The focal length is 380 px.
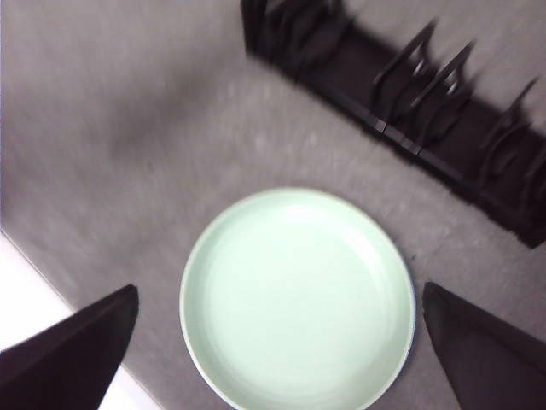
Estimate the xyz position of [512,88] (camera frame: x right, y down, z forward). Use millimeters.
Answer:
(284, -141, 472)

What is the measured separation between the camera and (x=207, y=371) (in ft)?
1.059

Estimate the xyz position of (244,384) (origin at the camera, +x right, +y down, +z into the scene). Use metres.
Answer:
(-0.030, 0.153, 0.328)

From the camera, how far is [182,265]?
0.393m

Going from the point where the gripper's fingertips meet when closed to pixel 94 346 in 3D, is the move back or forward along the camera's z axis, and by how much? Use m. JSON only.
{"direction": "back", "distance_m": 0.025}

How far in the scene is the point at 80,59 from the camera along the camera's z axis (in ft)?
1.694

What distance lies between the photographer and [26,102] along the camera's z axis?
48.8 cm

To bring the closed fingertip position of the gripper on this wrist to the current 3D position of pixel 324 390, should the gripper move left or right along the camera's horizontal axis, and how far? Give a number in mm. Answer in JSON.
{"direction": "right", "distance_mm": 37}

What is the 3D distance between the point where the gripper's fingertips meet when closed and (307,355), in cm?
24.4

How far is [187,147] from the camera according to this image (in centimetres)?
45.2

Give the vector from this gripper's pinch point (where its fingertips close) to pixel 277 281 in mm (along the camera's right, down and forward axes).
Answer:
(-3, 46, 250)

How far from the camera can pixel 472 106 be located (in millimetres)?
450

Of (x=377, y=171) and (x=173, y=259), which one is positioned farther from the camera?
(x=377, y=171)

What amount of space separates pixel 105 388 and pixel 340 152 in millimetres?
372

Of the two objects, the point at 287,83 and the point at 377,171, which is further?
the point at 287,83

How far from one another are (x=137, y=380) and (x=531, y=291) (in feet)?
1.233

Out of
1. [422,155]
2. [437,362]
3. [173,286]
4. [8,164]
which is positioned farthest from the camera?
[8,164]

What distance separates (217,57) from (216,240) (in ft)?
0.872

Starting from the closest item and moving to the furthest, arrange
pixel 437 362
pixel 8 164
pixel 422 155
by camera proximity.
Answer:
pixel 437 362 < pixel 422 155 < pixel 8 164

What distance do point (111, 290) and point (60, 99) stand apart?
26.6cm

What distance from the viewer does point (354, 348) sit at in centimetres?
34.3

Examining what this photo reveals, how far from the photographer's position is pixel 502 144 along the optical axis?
0.411 m

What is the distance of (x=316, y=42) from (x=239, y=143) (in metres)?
0.166

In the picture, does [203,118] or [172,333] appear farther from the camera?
[203,118]

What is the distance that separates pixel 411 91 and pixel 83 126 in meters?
0.392

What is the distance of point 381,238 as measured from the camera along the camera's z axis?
0.370m

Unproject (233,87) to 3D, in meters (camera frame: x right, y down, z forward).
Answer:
(-0.059, -0.147, 0.487)
